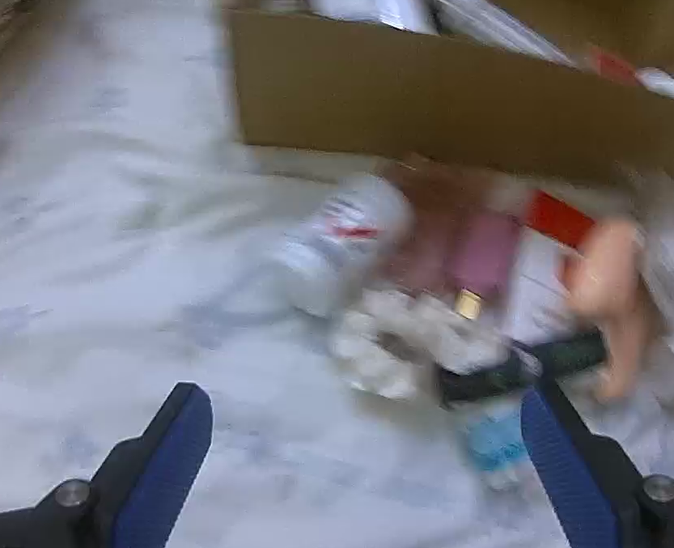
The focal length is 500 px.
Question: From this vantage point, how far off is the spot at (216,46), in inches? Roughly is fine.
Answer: I'd estimate 11 inches.

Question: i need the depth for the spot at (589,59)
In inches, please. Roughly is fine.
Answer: 11 inches, roughly.

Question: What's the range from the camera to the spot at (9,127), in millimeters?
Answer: 236 millimeters from the camera.

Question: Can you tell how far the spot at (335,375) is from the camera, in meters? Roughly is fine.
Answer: It's 0.20 meters away.

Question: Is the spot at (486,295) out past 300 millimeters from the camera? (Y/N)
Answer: N

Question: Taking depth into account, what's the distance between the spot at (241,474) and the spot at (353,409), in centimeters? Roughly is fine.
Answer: roughly 5 centimeters

